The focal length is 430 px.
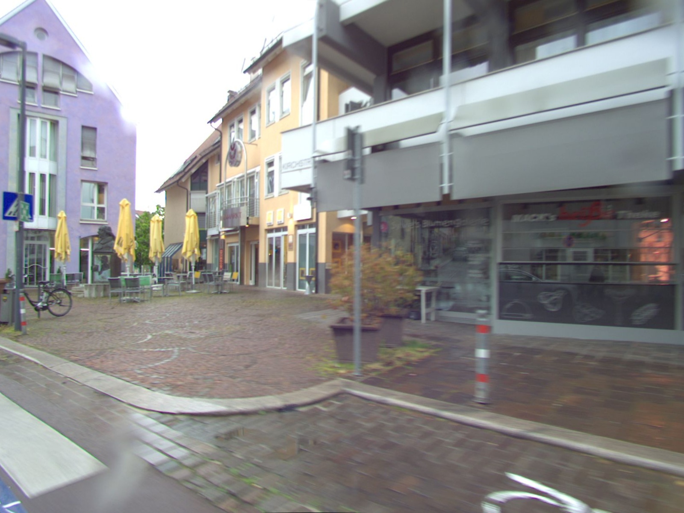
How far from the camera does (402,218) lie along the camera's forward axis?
11342 millimetres

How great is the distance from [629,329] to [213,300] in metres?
11.9

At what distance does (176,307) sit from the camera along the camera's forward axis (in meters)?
12.8

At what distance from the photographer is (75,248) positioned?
855 inches

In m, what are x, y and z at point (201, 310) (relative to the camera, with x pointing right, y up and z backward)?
(-3.92, -1.45, -11.64)

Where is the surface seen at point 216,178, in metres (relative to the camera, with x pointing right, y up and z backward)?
(-9.04, 5.44, -30.02)

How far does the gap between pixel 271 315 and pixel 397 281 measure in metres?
5.55

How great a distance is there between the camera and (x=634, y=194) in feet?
25.1

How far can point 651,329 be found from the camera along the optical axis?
7.46 m

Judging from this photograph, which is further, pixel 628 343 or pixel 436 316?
pixel 436 316

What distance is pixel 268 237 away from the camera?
21013 mm

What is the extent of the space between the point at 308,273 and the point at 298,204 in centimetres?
299

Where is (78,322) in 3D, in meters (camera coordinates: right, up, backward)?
(-6.17, -1.50, -9.61)

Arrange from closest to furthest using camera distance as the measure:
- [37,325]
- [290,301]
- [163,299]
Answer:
[37,325]
[290,301]
[163,299]

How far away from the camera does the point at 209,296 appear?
1651 centimetres

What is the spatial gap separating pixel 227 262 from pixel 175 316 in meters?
15.9

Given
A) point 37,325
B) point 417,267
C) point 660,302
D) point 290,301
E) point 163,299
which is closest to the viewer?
point 417,267

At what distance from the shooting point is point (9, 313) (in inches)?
342

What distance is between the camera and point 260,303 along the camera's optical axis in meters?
13.4

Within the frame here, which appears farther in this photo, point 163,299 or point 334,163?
point 163,299

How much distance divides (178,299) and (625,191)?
530 inches

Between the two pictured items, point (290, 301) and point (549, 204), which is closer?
point (549, 204)

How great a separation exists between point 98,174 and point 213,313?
53.0 feet
